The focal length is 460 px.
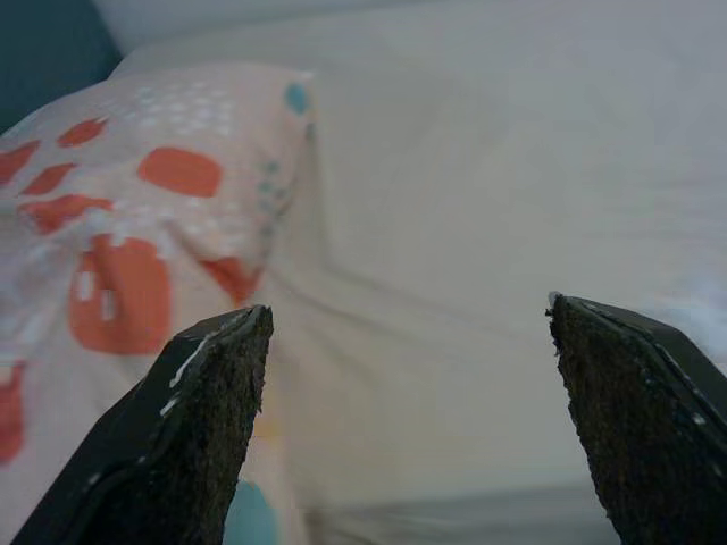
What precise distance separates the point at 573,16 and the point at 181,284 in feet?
2.742

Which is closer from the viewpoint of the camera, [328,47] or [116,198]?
[116,198]

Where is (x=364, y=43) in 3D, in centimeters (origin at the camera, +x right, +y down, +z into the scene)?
(-0.1, -39.4, 79.4)

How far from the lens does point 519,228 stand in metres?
0.464

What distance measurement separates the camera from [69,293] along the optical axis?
270 mm

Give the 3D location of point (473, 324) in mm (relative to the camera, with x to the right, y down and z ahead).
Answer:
(95, 45, 406)

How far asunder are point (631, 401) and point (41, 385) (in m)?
0.284

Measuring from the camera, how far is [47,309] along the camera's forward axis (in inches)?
10.57

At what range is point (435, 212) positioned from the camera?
1.620 feet

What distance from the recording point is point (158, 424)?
62mm

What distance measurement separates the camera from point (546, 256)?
1.439 feet

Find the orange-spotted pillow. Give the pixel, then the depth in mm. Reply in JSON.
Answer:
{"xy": [125, 226], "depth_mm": 285}

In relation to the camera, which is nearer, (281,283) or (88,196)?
(88,196)

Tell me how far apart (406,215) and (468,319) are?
144 mm

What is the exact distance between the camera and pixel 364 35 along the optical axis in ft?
2.653

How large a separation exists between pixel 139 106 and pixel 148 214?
17.4 centimetres

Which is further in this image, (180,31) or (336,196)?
(180,31)

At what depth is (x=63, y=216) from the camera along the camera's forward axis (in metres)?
0.294
